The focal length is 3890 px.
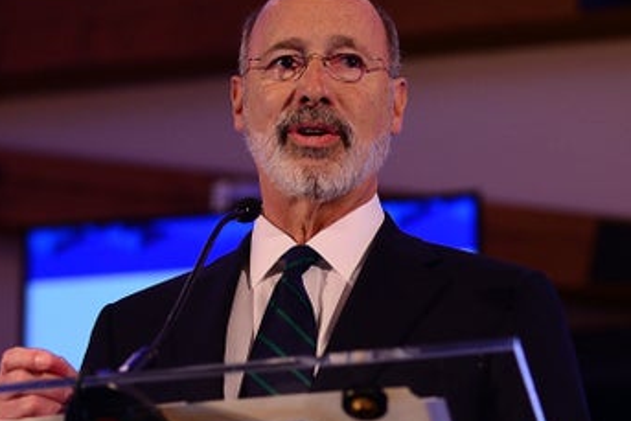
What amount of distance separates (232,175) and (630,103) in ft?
3.92

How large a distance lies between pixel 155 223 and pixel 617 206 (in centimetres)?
134

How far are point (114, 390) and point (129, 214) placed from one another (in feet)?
26.2

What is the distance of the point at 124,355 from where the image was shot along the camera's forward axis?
4.96 m

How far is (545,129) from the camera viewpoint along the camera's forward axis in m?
11.3

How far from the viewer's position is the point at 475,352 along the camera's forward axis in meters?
3.27

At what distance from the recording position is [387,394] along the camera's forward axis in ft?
11.3

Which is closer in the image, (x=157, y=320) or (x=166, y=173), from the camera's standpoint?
(x=157, y=320)

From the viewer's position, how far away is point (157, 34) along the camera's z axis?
1189 cm

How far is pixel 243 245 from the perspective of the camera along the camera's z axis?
16.4 feet

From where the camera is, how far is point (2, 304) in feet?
39.7

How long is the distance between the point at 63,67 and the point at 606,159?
5.93 feet

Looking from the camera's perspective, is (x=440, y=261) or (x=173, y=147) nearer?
(x=440, y=261)

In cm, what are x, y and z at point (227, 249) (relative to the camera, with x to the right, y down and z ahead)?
(-23, 10, 1033)

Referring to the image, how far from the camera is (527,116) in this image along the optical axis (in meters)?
11.4

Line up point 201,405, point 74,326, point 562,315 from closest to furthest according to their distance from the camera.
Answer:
point 201,405
point 562,315
point 74,326

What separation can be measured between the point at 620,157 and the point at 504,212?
18.0 inches

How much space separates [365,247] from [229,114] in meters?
6.98

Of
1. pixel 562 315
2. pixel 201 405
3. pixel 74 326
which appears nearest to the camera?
pixel 201 405

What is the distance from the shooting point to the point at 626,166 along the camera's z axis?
1114 centimetres

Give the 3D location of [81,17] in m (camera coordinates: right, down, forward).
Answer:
(-0.72, -0.60, 12.09)

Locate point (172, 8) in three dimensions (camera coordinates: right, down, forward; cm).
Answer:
(-44, -62, 1193)
